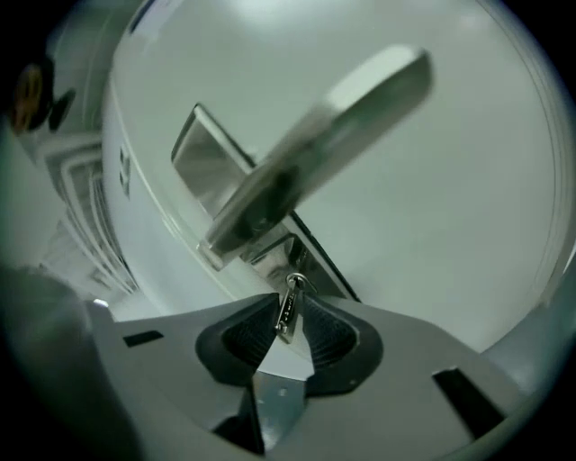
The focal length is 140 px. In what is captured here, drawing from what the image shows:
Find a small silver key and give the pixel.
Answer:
(288, 306)

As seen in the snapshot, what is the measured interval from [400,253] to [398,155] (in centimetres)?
8.1

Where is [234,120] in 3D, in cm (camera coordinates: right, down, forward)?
(-4.6, -9.0, 9.2)

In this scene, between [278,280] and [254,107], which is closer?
[254,107]

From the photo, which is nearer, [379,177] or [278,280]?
[379,177]

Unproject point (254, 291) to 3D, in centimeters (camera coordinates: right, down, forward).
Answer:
(-4.6, 8.2, 16.7)

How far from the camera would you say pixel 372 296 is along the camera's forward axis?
0.405 feet

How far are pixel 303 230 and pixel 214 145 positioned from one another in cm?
10.8

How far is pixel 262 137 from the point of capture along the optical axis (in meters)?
0.09

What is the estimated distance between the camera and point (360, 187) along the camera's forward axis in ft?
0.30

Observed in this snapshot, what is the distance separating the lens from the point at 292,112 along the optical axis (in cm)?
8.3

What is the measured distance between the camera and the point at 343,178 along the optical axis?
0.09m

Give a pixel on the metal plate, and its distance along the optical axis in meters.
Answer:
(209,149), 0.101 meters

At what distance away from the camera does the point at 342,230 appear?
0.11m

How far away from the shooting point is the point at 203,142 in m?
0.10

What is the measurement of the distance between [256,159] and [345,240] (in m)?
0.10

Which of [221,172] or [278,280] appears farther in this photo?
[278,280]

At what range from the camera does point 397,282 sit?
0.363 feet

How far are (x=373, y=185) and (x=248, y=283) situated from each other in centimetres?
16.8
